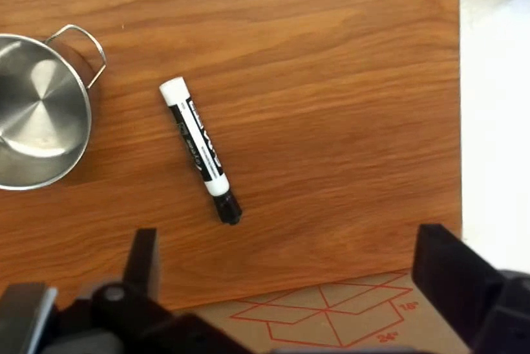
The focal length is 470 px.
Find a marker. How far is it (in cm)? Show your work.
Pixel: (201, 145)
Endpoints: (170, 80), (233, 224)
Size in pixels = √((233 - 170)² + (224 - 80)²) = 157 px
Real size ≈ 12.2 cm
Depth = focal length × real size / size in pixels = 470 × 12.2 / 157 = 36.5 cm
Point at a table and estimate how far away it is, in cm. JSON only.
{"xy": [342, 117], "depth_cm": 36.7}
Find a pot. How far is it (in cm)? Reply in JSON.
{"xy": [12, 110], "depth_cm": 35.3}
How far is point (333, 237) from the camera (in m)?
0.399
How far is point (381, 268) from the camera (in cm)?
40.9
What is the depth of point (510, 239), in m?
0.473
